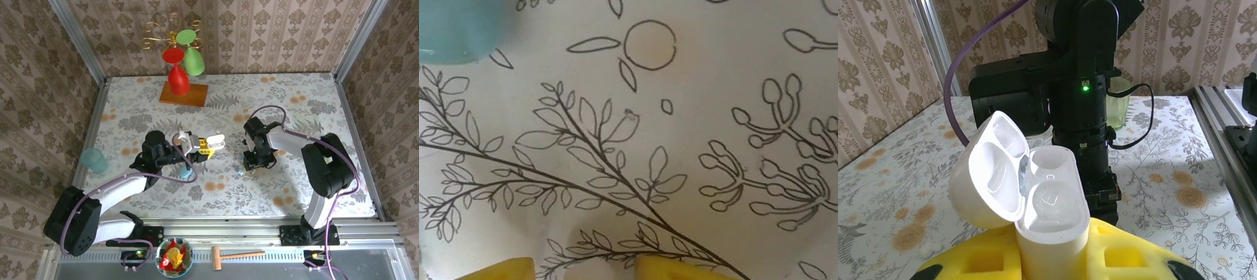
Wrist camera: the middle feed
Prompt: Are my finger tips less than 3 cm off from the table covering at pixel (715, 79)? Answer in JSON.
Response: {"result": false}

